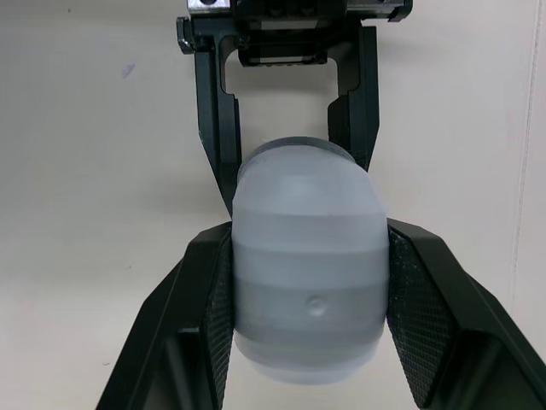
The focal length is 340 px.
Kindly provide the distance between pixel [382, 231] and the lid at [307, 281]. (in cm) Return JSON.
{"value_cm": 2.3}
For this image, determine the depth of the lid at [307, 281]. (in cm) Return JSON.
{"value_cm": 7.5}
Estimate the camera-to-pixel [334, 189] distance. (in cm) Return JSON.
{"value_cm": 7.9}
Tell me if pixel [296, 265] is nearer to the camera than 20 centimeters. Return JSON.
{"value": true}
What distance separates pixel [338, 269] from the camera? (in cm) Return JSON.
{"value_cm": 7.5}
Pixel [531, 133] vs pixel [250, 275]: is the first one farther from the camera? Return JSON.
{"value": true}
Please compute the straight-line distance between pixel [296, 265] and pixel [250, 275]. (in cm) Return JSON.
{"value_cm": 1.1}
